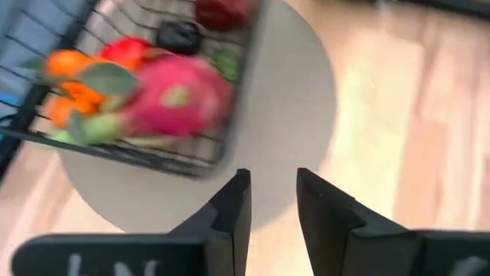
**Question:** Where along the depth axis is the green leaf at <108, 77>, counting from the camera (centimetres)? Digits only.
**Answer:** 22.9

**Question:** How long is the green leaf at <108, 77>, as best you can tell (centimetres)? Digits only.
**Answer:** 5.2

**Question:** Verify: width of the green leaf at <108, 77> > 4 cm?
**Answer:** no

